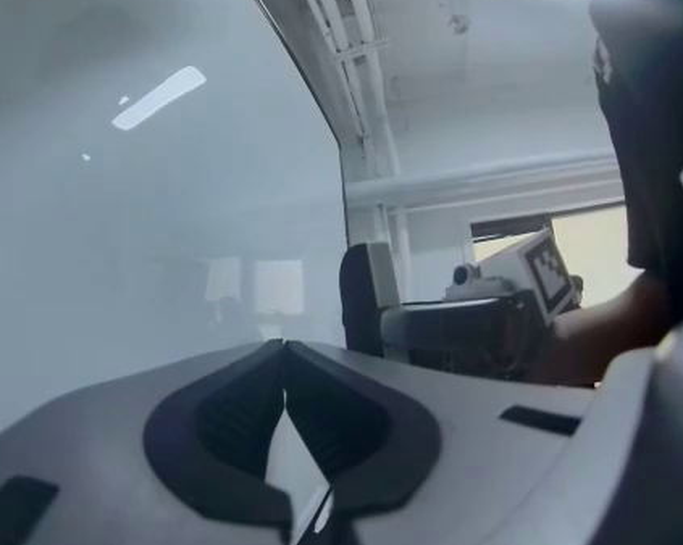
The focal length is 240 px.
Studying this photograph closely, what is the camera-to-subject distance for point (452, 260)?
2.350m

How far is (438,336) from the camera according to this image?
16.4cm

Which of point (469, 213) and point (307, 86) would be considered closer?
point (307, 86)

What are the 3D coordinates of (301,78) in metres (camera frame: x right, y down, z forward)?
(-0.069, -0.410, 0.408)

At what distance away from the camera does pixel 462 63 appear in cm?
192.9

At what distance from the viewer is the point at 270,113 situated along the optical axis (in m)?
0.271

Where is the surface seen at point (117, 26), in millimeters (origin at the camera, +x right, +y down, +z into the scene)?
(-134, -151, 60)

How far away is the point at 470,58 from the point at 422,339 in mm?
3061

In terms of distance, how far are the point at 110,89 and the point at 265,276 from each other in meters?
0.216

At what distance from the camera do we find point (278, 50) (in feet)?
0.993

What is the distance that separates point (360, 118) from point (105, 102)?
7.782 feet

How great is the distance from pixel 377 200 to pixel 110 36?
2130 millimetres

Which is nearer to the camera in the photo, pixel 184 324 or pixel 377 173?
pixel 184 324

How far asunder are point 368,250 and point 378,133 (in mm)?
2549

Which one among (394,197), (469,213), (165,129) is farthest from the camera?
(469,213)

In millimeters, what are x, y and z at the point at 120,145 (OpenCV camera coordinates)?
(-123, -67, 88)

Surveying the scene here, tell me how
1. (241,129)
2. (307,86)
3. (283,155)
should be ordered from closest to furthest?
(241,129)
(283,155)
(307,86)

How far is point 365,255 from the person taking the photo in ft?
0.564

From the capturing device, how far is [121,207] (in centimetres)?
9.6

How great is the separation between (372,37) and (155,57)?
1806mm

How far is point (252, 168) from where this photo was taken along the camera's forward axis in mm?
230

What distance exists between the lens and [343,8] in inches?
40.24
